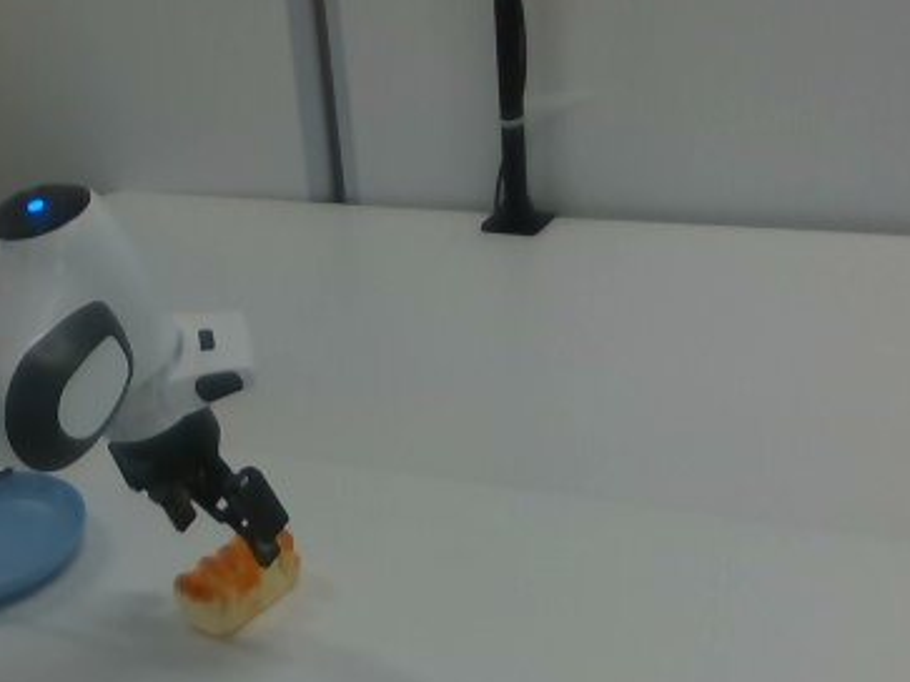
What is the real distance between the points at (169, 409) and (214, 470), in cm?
8.2
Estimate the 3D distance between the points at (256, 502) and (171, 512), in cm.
12.4
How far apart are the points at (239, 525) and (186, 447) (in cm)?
8.5
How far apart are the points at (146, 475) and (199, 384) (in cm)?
9.3
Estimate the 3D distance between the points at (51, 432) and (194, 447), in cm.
17.2
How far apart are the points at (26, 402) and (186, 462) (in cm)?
19.2
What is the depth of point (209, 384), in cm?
104.1
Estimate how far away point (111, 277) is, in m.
0.966
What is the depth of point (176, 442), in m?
1.074
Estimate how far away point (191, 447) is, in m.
1.085
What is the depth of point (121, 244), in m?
0.974
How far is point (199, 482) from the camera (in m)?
1.117
